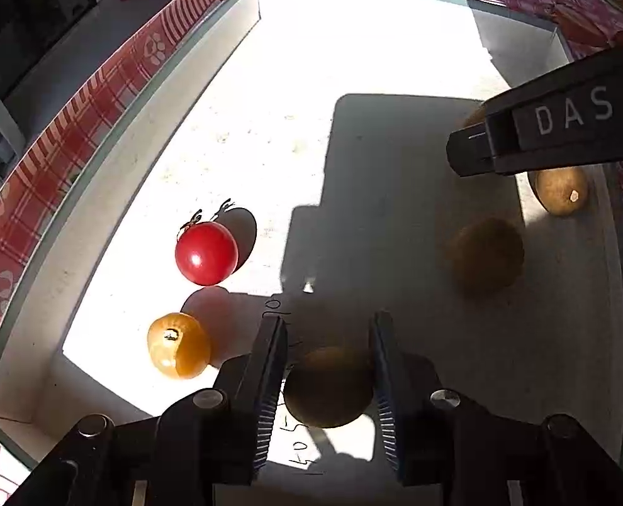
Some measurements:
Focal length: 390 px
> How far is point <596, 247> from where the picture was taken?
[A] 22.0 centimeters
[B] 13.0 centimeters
[B]
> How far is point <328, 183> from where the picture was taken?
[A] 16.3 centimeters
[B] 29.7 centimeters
[A]
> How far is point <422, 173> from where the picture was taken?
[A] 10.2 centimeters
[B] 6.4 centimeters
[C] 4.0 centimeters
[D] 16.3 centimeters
[D]
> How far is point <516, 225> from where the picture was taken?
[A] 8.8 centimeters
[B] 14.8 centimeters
[B]
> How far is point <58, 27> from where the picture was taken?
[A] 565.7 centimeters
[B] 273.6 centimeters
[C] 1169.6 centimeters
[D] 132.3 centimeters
[D]
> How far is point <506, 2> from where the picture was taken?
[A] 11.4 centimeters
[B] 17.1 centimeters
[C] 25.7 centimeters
[C]
